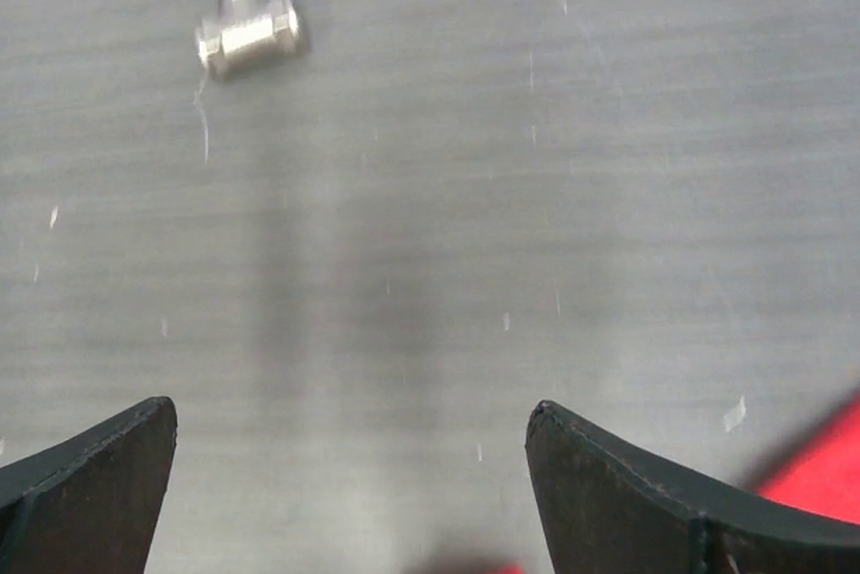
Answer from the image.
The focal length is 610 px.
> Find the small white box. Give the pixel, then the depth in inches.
I can't answer that: there isn't a small white box in the photo.
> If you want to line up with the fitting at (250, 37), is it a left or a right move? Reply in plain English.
To reach the fitting at (250, 37), the hand has to go left.
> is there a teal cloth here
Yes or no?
No
